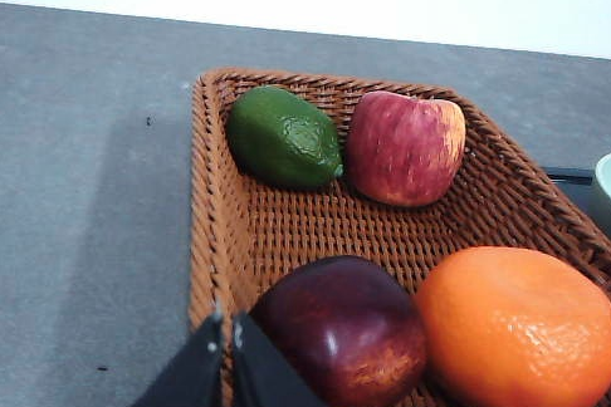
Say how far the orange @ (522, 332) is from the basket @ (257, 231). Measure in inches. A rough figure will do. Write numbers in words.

Six inches.

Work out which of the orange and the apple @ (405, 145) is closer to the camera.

The orange.

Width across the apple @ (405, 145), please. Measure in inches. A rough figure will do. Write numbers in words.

Three inches.

